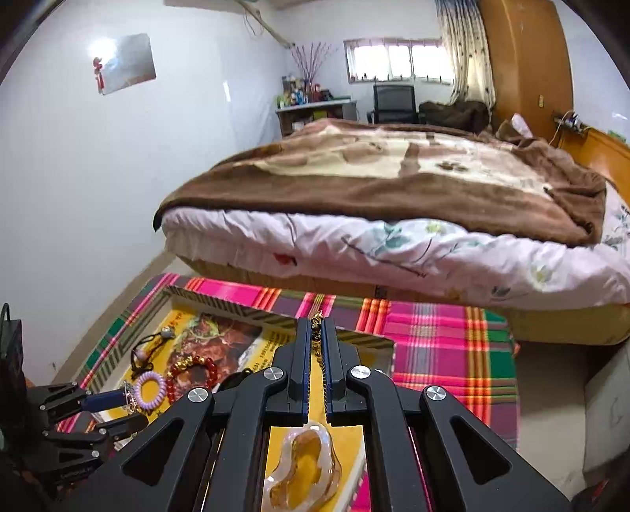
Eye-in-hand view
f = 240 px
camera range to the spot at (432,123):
1710 mm.
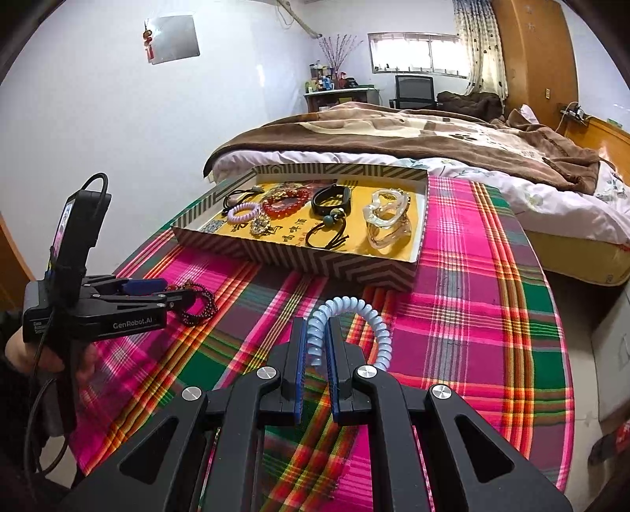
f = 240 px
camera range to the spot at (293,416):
63 mm.
